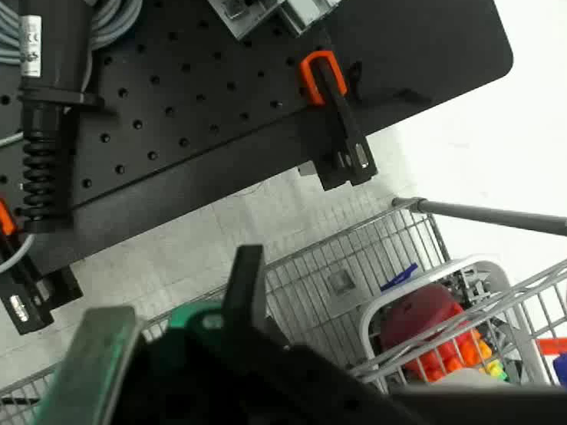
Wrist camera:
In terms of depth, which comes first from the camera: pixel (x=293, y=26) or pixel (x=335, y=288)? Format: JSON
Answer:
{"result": "pixel (x=293, y=26)"}
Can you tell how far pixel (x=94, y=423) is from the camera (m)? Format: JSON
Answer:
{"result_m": 0.088}
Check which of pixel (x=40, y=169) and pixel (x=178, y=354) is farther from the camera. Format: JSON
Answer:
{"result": "pixel (x=40, y=169)"}
